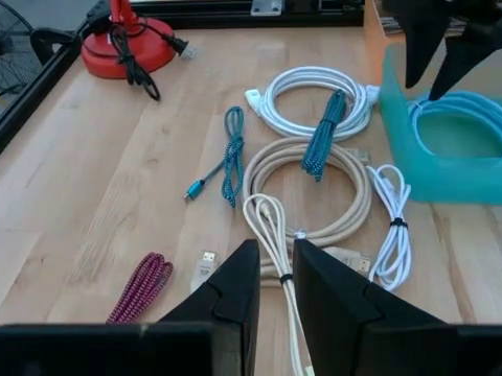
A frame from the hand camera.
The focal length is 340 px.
For the fingers to line up with the teal bin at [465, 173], the hand should shift 7.0 inches to the right.
The distance between the camera and the teal bin comes out to 11.2 inches.
